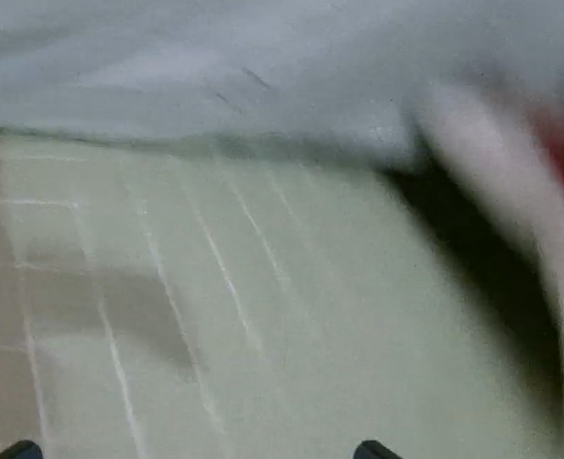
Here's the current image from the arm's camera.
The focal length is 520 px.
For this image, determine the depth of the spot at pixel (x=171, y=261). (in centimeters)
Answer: 27.2
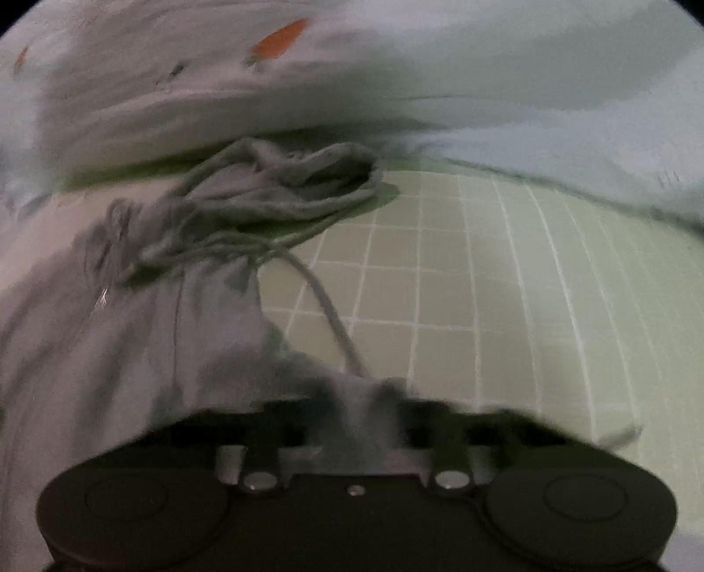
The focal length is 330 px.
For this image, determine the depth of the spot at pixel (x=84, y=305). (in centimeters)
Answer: 20.5
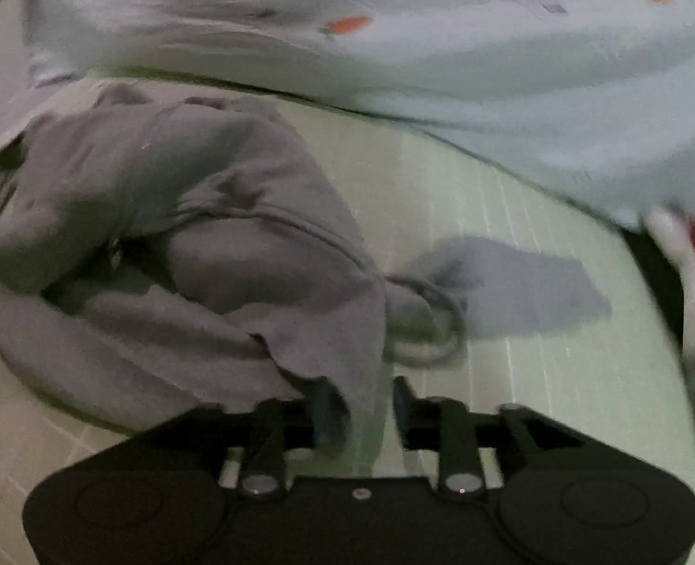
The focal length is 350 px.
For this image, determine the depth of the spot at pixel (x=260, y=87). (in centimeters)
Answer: 48.9
